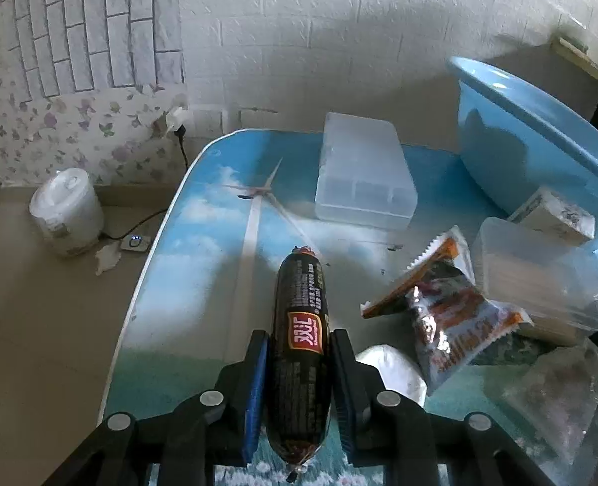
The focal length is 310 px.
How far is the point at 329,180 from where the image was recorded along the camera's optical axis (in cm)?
17.3

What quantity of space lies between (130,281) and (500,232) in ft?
2.838

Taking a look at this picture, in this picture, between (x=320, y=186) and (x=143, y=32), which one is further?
(x=143, y=32)

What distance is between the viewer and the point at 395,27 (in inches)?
20.28

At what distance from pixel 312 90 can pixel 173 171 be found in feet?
1.563

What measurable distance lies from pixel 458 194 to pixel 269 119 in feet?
1.947

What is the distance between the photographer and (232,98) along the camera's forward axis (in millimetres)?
681

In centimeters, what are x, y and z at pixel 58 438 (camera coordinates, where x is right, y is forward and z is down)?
(-59.3, 45.9, 46.7)

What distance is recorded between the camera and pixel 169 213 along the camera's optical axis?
190 millimetres

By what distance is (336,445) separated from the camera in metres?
0.103

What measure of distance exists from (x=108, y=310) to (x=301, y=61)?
2.603 ft

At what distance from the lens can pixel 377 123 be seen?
0.770 feet

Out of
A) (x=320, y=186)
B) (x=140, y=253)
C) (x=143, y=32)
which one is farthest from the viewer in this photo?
(x=140, y=253)

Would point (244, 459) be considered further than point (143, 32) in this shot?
No

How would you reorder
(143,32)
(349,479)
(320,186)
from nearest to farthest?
(349,479) → (320,186) → (143,32)

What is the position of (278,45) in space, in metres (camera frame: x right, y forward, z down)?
(-0.044, 0.575, -0.435)

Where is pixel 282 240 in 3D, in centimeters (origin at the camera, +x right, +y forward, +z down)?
(-0.9, 17.8, -0.2)

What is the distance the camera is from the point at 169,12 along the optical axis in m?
0.506

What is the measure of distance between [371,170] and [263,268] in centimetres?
8.8

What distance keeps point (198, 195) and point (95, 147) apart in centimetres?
86.3

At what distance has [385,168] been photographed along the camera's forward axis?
185mm

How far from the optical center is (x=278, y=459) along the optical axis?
0.098 meters
